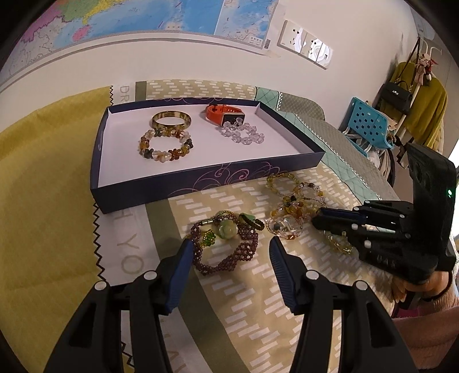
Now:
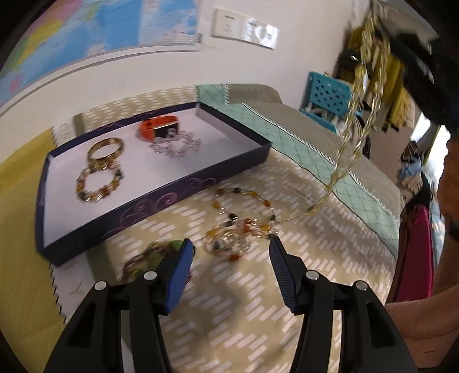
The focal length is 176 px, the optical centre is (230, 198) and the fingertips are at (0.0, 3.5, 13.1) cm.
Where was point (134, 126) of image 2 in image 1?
[199, 107]
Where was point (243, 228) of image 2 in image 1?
[299, 216]
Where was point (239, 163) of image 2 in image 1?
[299, 162]
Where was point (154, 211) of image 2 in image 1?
[225, 183]
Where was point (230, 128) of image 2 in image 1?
[288, 131]
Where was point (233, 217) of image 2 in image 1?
[291, 205]
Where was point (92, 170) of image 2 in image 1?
[157, 134]
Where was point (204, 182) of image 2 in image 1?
[271, 168]
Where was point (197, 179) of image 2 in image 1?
[269, 164]
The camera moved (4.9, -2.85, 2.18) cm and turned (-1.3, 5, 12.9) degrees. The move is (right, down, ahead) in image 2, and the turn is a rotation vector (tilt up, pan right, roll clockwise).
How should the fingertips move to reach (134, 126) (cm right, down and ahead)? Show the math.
In image 1: (199, 107)
Lens distortion: too large to triangulate
Estimated depth: about 24.7 cm
Right of the camera: about -16.2 cm
Down from the camera: about -12.0 cm
Offset = (right, down, depth) - fingertips = (-16.2, -12.0, 24.7) - (0.0, 3.5, 13.1) = (-16.2, -15.5, 11.6) cm
Between the fingers? no
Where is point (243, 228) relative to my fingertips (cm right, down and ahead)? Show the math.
In image 1: (299, 216)
Lens distortion: too large to triangulate
Estimated depth: about 16.5 cm
Right of the camera = (x - centre x) * depth / focal length = (243 - 230) * 16.5 / 176 = 1.2 cm
Down from the camera = (y - centre y) * depth / focal length = (228 - 198) * 16.5 / 176 = 2.8 cm
Offset = (right, down, depth) - fingertips = (1.2, 2.8, 16.5) - (0.0, 3.5, 13.1) = (1.2, -0.7, 3.4) cm
Between the fingers? no
